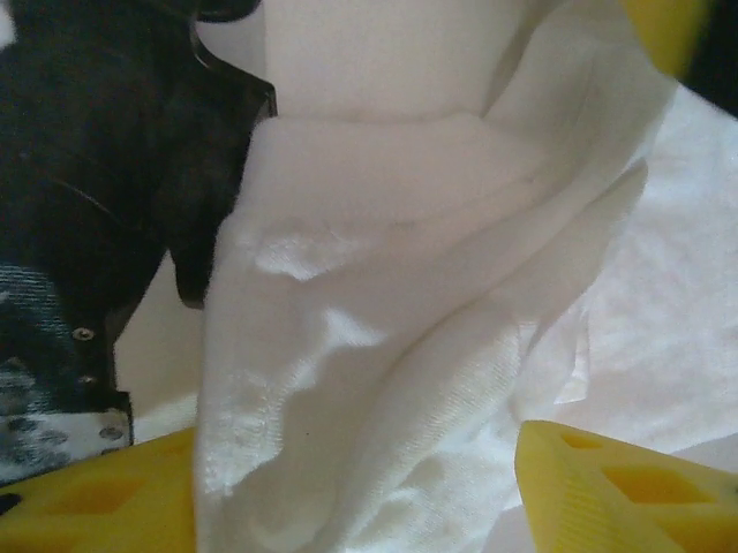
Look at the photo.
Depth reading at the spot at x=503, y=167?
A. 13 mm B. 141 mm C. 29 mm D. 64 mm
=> B
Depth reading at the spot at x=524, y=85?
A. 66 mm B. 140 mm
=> B
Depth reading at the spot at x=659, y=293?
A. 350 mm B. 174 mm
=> B
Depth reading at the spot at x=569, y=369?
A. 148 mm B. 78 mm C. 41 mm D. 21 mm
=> A
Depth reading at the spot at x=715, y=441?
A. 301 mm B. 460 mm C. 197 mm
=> C
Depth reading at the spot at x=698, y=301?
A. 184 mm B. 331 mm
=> A
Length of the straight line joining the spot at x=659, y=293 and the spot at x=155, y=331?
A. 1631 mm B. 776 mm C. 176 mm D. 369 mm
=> C
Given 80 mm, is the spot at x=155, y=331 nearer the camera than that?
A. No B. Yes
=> A
